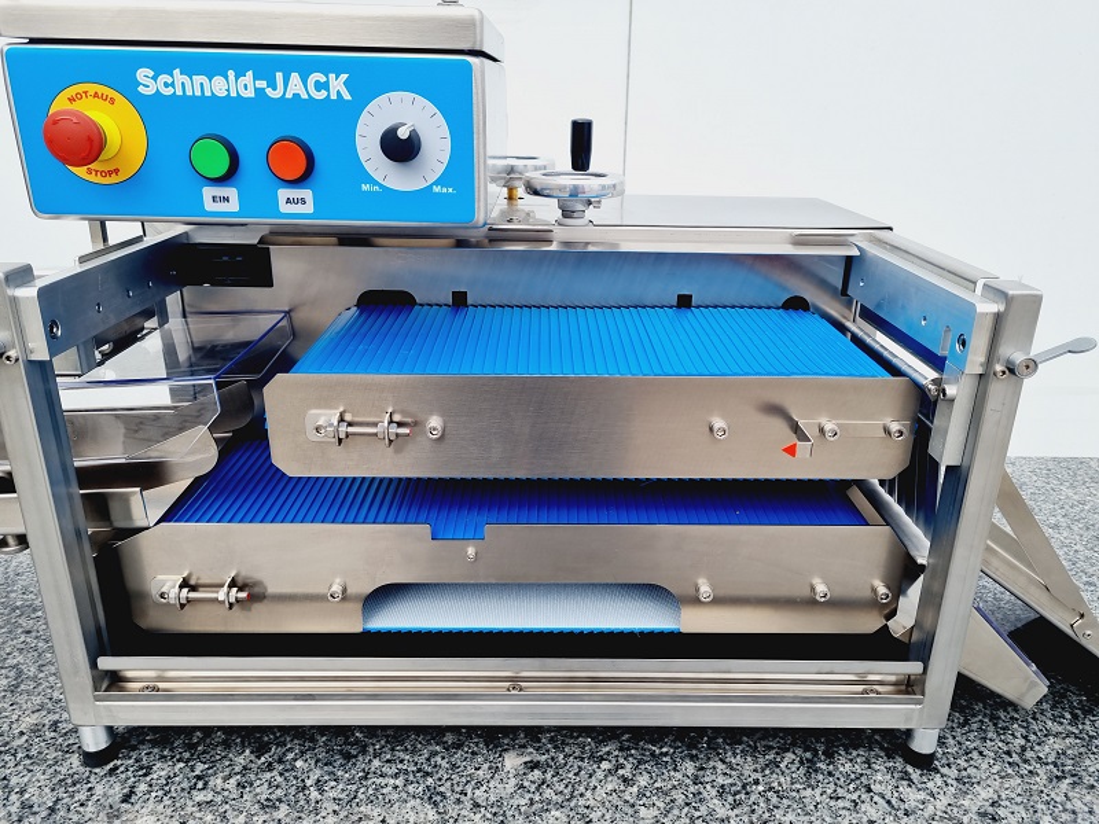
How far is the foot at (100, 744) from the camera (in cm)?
60.4
